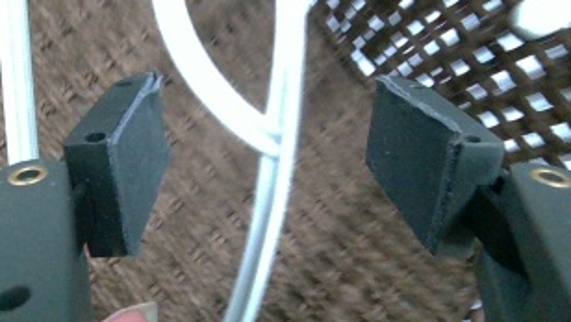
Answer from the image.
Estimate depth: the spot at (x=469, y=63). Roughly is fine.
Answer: I'd estimate 7 inches.
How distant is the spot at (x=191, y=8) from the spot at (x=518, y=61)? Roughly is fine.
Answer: Estimated: 6 inches.
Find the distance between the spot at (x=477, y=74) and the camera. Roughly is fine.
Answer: The depth is 7 inches.
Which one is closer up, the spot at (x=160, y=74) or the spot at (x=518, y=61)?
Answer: The spot at (x=518, y=61) is closer to the camera.
